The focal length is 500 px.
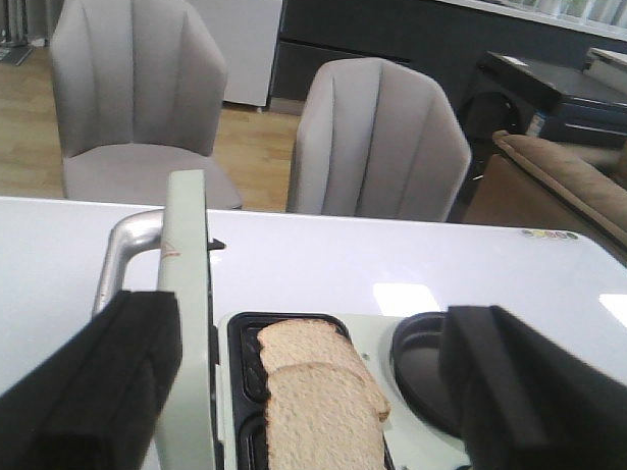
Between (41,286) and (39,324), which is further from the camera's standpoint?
(41,286)

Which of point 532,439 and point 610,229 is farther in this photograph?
point 610,229

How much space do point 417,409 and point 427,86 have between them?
102.4cm

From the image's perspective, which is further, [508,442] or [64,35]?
[64,35]

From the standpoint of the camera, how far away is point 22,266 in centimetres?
63.2

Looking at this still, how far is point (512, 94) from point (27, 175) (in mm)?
2103

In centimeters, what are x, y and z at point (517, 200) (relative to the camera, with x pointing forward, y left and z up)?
(173.6, -70.6, 12.1)

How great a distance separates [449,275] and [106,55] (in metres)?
1.170

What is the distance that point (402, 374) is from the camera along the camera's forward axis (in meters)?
0.514

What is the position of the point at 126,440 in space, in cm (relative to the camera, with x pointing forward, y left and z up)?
(7.9, 2.9, -3.1)

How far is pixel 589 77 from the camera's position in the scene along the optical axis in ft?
7.649

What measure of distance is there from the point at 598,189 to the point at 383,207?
674mm

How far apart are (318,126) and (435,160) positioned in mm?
334

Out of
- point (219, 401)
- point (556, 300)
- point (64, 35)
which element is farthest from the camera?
point (64, 35)

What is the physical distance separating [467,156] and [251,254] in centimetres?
76.9

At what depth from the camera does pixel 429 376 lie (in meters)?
0.548

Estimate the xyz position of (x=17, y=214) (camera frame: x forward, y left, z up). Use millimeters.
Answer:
(712, 418, 29)

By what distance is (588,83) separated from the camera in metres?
2.186

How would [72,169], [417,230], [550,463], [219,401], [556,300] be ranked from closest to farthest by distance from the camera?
[550,463] → [219,401] → [556,300] → [417,230] → [72,169]

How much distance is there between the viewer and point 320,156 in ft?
4.189

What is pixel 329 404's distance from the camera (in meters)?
0.452

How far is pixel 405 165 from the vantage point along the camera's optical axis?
1.370 metres

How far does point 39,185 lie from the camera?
213.8 cm
